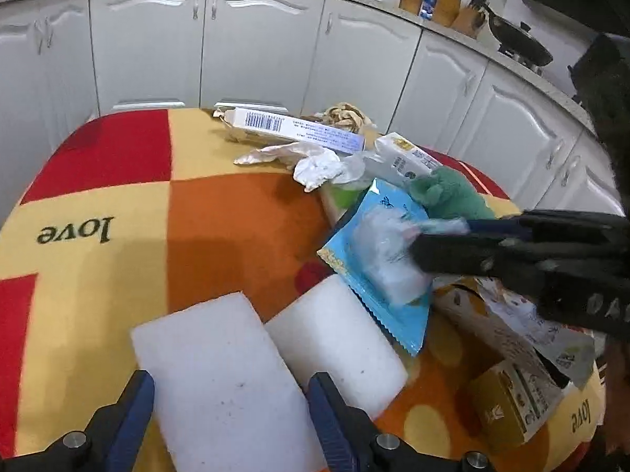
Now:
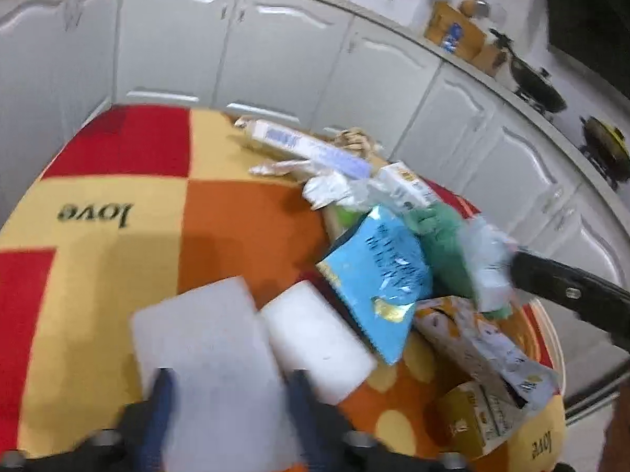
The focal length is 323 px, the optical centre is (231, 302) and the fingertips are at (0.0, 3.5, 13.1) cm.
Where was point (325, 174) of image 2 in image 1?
[316, 153]
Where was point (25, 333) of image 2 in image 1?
[14, 364]
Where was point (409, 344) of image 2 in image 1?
[431, 328]
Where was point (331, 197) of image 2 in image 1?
[324, 176]
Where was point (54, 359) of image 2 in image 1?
[46, 385]
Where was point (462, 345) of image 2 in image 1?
[490, 322]
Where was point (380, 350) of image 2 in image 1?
[400, 339]
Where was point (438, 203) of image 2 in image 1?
[441, 168]
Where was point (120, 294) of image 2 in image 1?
[109, 311]
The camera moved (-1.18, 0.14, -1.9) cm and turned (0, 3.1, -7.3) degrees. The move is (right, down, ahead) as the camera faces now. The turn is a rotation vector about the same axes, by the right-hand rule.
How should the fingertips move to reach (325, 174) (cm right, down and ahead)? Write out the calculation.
Match in image 1: (316, 153)
Lens distortion: too large to triangulate
Depth by eye ≈ 23.0 cm
Right of the camera ≈ 7.4 cm
Down from the camera ≈ -10.0 cm
From the fingertips = (right, down, depth) - fingertips = (7.4, -10.0, 23.0) - (0.0, 3.5, 13.1) = (7.4, -13.5, 9.9) cm
Would closing now pinch that exact spot? no
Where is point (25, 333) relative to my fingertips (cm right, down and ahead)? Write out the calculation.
Match in image 1: (14, 364)
Lens distortion: too large to triangulate
Depth by eye ≈ 15.2 cm
Right of the camera ≈ -11.4 cm
Down from the camera ≈ 1.7 cm
From the fingertips = (right, down, depth) - fingertips = (-11.4, 1.7, 15.2) - (0.0, 3.5, 13.1) = (-11.4, -1.8, 2.1) cm
Would closing now pinch that exact spot? no
